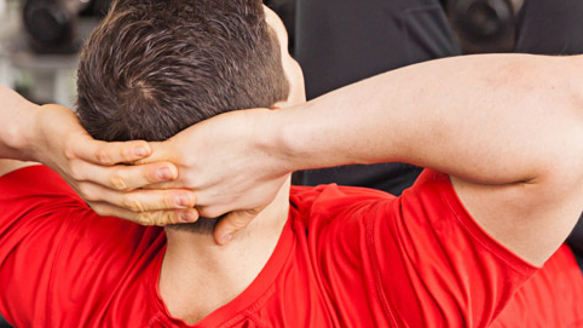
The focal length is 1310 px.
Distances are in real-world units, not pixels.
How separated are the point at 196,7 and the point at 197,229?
0.57 ft

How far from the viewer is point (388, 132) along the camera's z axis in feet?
3.05

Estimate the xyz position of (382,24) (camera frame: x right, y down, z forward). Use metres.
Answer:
(0.10, -0.15, 1.41)

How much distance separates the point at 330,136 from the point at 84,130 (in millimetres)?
184

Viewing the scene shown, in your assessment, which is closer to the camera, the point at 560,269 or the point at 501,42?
the point at 560,269

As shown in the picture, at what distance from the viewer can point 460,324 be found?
3.34ft

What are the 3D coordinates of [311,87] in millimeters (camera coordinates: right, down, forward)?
(21, -81, 1403)

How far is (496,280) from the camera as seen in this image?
1.00 m

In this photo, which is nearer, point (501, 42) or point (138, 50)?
point (138, 50)

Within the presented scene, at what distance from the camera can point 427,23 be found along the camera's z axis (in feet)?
4.74

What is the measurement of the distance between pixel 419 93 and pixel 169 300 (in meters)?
0.27

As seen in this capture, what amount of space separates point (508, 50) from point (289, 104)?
2.05 m

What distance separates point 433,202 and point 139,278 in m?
0.26

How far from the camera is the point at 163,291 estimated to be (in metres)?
1.06

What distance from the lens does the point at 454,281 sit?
1.00 metres

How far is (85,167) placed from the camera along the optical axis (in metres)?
0.95

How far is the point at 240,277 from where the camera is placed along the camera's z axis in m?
1.03

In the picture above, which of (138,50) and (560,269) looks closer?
(138,50)

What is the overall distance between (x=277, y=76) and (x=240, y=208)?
100mm

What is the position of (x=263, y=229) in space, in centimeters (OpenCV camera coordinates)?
(-2, 5, 104)

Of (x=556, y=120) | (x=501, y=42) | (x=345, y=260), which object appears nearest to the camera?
(x=556, y=120)

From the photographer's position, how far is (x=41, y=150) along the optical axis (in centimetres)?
104

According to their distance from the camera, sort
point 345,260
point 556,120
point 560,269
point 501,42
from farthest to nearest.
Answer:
point 501,42, point 560,269, point 345,260, point 556,120
